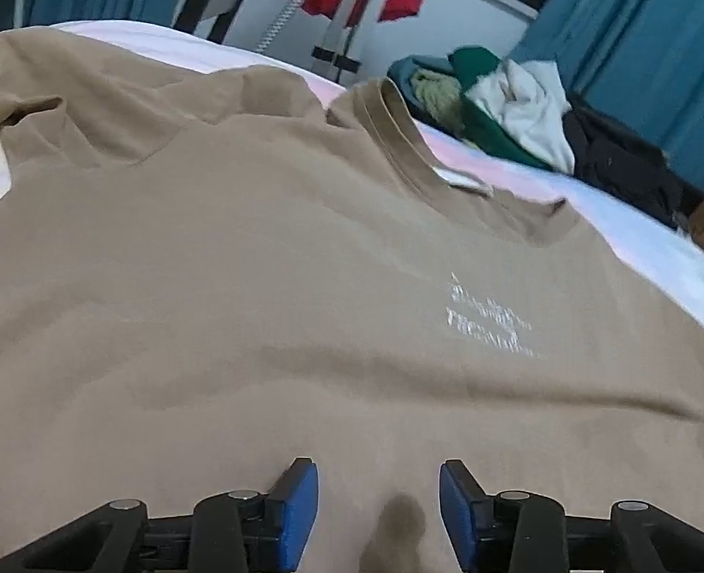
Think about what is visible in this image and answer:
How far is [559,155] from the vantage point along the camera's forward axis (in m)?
1.144

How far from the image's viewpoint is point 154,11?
142.2 centimetres

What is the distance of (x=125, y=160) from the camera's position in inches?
10.91

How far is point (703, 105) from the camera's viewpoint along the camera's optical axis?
4.781 ft

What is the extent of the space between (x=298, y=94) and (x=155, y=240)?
0.203m

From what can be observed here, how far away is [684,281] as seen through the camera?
1.832 ft

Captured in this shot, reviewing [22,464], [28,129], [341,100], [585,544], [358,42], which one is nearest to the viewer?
[585,544]

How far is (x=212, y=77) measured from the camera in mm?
358

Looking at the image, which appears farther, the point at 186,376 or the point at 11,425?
the point at 186,376

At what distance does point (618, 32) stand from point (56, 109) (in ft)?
5.371

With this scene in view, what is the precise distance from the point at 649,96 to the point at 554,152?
705 mm

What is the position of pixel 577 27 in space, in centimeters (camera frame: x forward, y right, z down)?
(138.2, 65.8, -79.7)

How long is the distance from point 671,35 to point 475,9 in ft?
2.102

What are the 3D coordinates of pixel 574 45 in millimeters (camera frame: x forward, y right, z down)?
(1428, 664, -752)

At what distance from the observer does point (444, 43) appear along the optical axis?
5.022 feet

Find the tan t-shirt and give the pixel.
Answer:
(245, 302)

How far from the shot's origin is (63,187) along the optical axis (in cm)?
23.8

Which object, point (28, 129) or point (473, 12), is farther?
point (473, 12)
